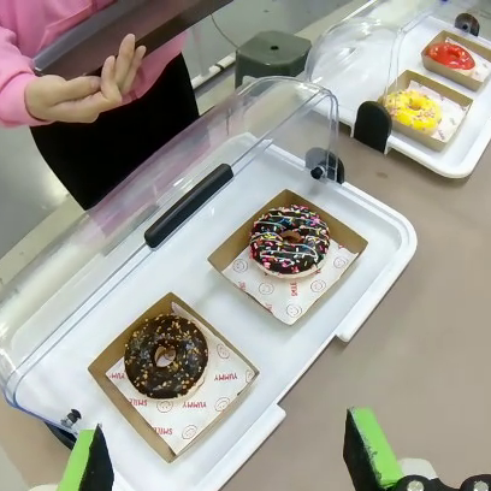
The chocolate donut at (x=161, y=333): how wide in mm? Just the number.
92
What distance is the chocolate donut at (x=161, y=333) from the camera at in mm? Just the number.
467
Can you tell how far the dark grey stool at (x=274, y=53) is from the camera in mm? Just the number.
1543
